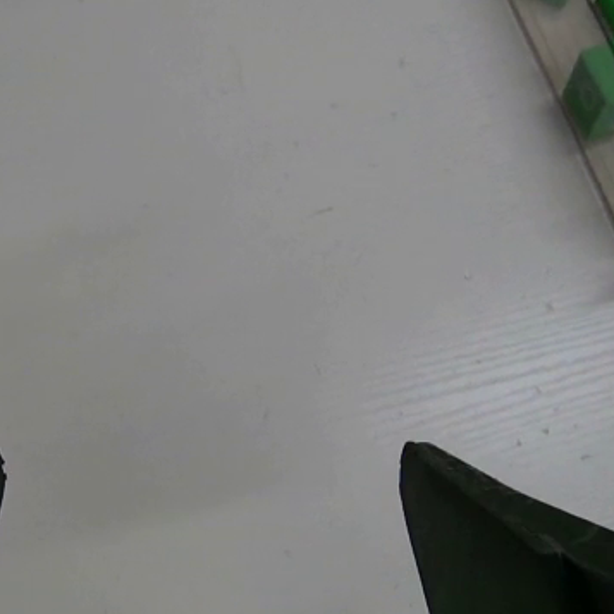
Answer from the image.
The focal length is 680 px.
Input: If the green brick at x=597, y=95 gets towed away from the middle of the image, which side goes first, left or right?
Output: Right.
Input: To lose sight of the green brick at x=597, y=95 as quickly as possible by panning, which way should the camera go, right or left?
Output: Left.
